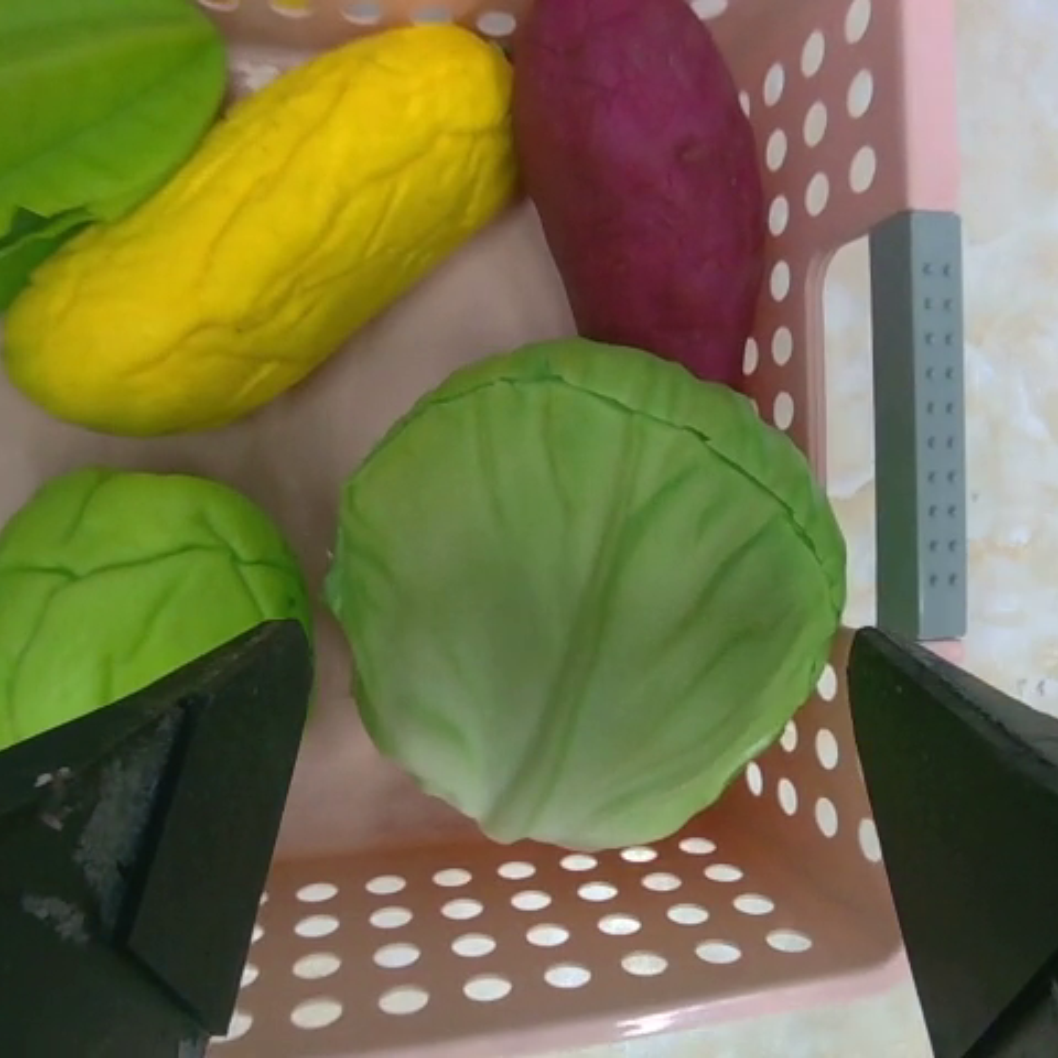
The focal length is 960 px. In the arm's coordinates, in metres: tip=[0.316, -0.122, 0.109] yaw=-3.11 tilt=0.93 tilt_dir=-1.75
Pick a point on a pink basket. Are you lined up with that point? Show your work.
Pink basket: pixel (882, 113)
Going straight down, the gripper lands at: (566, 651)
Offset right in the image ≈ 0.063 m
Offset up in the image ≈ 0.098 m
Image right, in the arm's axes = (cos(yaw), sin(yaw)) = (cos(-3.11), sin(-3.11)) = (-1.000, -0.032)
Image up, in the arm's axes = (-sin(yaw), cos(yaw)) = (0.032, -1.000)
Move = offset right × image right + offset up × image up = 0.063 × (-1.000, -0.032) + 0.098 × (0.032, -1.000) = (-0.060, -0.100) m
Target = tip + move = (0.316, -0.122) + (-0.060, -0.100) = (0.256, -0.222) m
Length of the move = √((-0.060)² + (-0.100)²) = 0.117 m
Lined up (within 0.02 m)? 0.117 ≥ 0.02, so no
